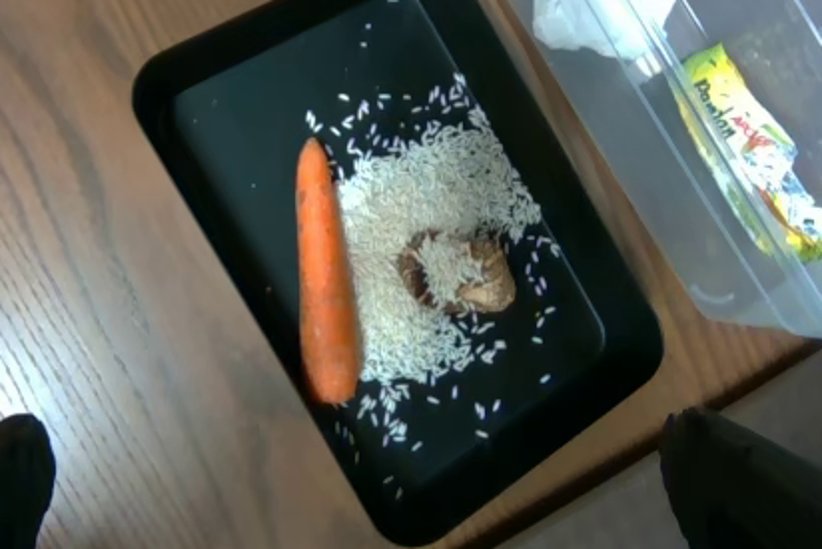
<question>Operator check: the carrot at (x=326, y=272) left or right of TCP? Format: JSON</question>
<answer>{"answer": "left"}</answer>
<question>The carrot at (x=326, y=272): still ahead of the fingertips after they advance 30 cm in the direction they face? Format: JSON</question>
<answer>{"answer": false}</answer>
